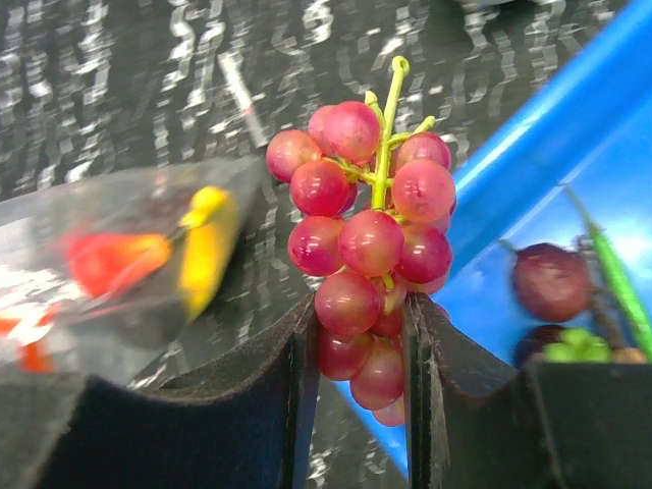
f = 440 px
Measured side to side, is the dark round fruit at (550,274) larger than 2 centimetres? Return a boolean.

True

